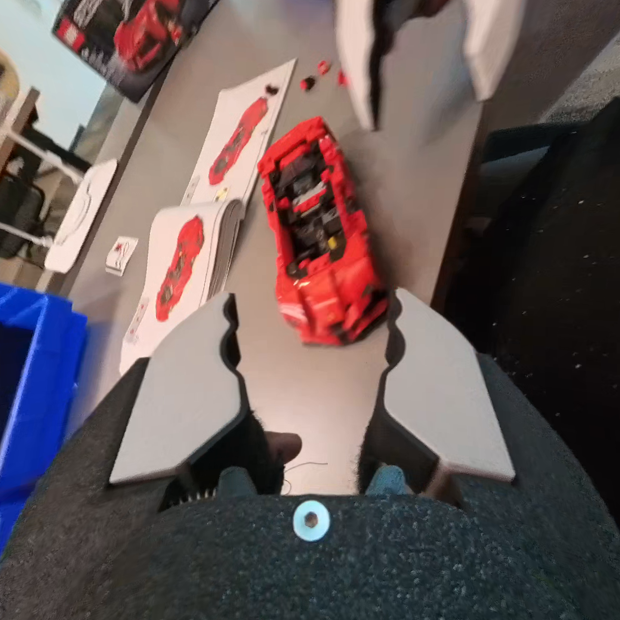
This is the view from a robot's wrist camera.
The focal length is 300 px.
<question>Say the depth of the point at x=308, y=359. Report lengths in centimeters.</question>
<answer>The depth is 20.6 cm.</answer>
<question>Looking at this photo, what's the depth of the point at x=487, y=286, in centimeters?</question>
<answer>I'd estimate 16.6 cm.</answer>
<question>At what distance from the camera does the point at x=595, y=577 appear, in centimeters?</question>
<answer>4.6 cm.</answer>
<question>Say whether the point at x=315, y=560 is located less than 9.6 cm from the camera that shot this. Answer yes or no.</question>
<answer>Yes.</answer>
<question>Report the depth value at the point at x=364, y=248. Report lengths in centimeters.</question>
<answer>17.5 cm from the camera.</answer>
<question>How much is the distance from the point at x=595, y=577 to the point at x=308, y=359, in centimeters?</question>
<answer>It's about 16.7 cm.</answer>
